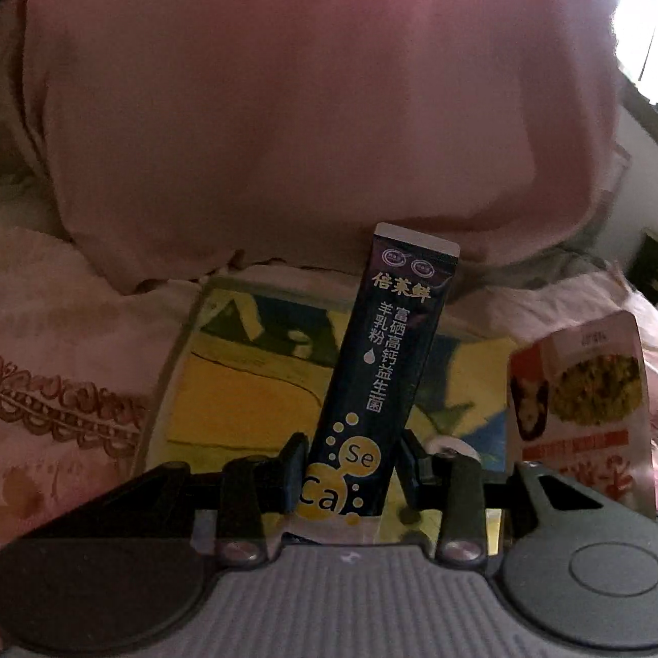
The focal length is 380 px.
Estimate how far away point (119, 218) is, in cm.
36.0
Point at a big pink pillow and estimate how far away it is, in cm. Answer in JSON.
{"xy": [297, 125], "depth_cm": 41.0}
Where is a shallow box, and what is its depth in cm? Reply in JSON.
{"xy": [226, 404], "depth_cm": 27.0}
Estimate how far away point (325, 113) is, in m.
0.398
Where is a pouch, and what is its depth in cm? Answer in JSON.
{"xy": [587, 404], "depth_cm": 17.8}
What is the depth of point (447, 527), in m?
0.068
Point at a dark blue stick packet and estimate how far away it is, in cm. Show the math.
Position in the image: (388, 364)
Endpoints: (335, 367), (416, 391)
Size in pixels = sqrt((416 - 335)^2 + (391 - 367)^2) = 84 px
Actual size: about 3.5 cm
Distance from the camera = focal length * actual size / size in pixels = 380 * 3.5 / 84 = 15.8 cm
